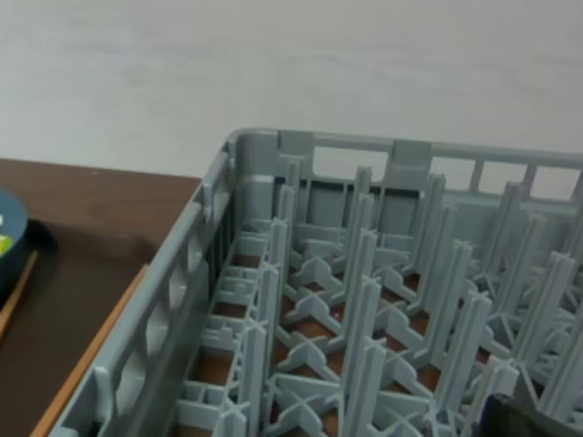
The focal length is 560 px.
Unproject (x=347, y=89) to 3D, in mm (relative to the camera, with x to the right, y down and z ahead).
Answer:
(53, -128, 579)

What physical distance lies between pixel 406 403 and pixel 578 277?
0.21 meters

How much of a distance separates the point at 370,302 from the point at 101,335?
0.586 ft

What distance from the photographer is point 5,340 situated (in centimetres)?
34.4

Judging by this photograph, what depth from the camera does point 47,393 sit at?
30.9 centimetres

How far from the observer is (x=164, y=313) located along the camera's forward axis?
27.7 cm

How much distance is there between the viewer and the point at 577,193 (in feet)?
1.56

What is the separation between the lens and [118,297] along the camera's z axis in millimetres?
401

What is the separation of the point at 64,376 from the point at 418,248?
280 mm

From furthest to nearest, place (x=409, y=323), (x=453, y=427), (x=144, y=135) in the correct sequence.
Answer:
(x=144, y=135) > (x=409, y=323) > (x=453, y=427)

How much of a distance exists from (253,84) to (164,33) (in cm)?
10.6

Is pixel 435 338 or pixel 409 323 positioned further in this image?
pixel 409 323

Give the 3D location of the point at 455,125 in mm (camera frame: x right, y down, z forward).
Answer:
(157, -91, 587)

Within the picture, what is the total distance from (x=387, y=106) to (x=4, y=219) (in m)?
0.38

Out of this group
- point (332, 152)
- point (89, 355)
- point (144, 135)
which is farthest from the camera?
point (144, 135)

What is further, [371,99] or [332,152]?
[371,99]

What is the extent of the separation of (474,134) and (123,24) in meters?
0.37

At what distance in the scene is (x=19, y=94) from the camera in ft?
1.96

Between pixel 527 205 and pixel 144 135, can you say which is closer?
pixel 527 205

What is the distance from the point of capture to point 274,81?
0.58 meters

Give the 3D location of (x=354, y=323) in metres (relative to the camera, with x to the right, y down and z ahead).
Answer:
(0.034, 0.059, 0.316)

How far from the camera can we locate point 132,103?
1.950 feet

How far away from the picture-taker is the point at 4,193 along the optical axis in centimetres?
43.4
